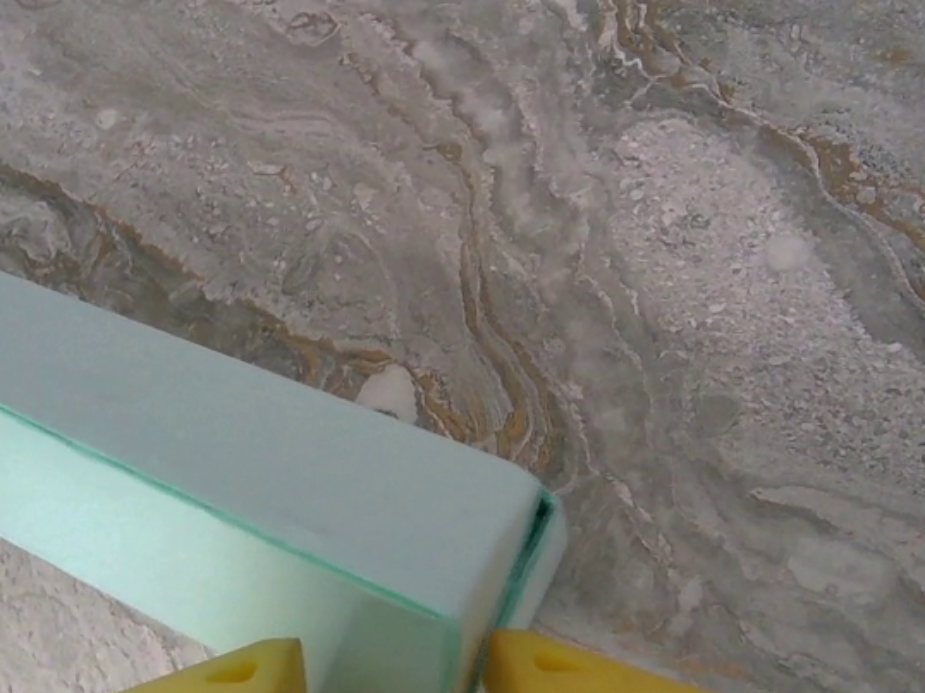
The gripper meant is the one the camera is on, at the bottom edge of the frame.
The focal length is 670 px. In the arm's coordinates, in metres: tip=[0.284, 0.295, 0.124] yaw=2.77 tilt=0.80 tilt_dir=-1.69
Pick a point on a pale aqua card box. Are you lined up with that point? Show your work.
Pale aqua card box: at (245, 506)
Going straight down, the gripper lands at: (395, 667)
Error right in the image ≈ -0.019 m
Error up in the image ≈ 0.023 m
Image right, in the arm's axes = (cos(yaw), sin(yaw)) = (cos(2.77), sin(2.77)) = (-0.932, 0.363)
Image up, in the arm's axes = (-sin(yaw), cos(yaw)) = (-0.363, -0.932)
Move = error right · image right + error up · image up = -0.019 · (-0.932, 0.363) + 0.023 · (-0.363, -0.932) = (0.009, -0.028) m
New position = tip + move = (0.284, 0.295) + (0.009, -0.028) = (0.293, 0.267) m
Distance to move = √(0.009² + (-0.028)²) = 0.029 m
Lined up (within 0.02 m)? 0.029 ≥ 0.02, so no
